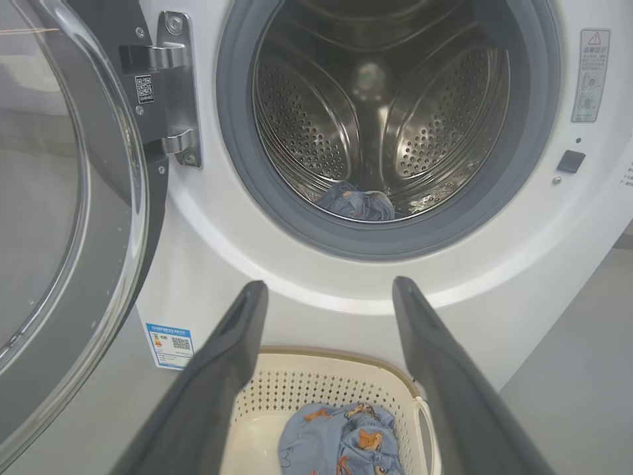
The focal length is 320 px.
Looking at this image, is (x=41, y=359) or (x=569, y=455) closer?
(x=41, y=359)

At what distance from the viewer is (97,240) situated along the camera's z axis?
208 millimetres

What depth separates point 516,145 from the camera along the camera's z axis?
1.008 feet

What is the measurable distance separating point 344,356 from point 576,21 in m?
0.454

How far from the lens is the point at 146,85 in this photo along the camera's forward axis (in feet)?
0.868

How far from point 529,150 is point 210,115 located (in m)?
0.314

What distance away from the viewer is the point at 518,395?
586 mm

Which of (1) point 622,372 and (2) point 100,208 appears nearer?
(2) point 100,208

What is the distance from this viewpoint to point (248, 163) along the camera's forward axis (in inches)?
13.70

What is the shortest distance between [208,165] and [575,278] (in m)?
0.442

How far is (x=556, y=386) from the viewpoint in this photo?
24.05 inches

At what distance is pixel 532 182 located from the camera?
0.326 metres

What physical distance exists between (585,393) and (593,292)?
0.411m

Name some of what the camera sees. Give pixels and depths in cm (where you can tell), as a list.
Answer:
- steel drum (379, 99)
- basket (326, 388): 50.2 cm
- grey rubber ring (233, 132)

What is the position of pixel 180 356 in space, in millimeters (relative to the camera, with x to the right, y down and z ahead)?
(-210, 185, 520)

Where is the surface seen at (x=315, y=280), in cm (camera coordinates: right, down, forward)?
(-0.1, 5.7, 42.9)

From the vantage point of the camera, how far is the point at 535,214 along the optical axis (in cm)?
34.5

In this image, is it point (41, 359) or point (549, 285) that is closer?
point (41, 359)
